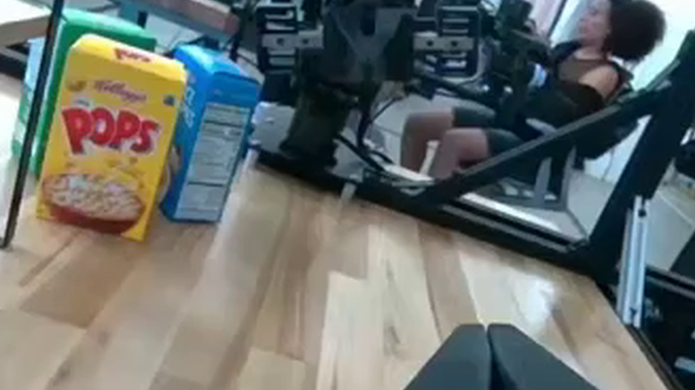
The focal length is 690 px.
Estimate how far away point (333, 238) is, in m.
0.628
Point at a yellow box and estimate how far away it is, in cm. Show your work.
Location: (109, 147)
Opposite edges: (91, 227), (132, 47)
Apparent span = sqrt((132 - 91)^2 + (227 - 47)^2) = 185 px
Physical span: about 12.7 cm
Depth = focal length * physical span / apparent span = 690 * 12.7 / 185 = 47.4 cm
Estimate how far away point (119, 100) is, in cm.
44.5
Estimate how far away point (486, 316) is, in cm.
60.4
